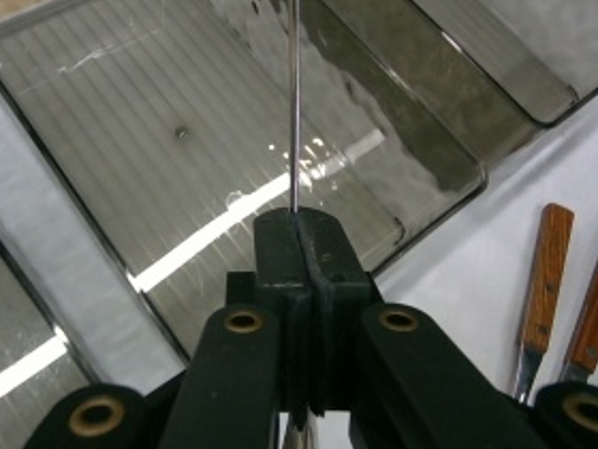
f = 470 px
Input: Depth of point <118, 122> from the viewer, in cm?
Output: 26.2 centimeters
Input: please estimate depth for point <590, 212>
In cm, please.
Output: 32.4 centimeters
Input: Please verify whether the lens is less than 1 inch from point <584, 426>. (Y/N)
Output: N
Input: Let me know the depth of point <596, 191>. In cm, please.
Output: 33.2 centimeters
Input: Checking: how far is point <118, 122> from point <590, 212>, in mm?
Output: 308 millimeters
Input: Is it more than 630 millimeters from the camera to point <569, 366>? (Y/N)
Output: N
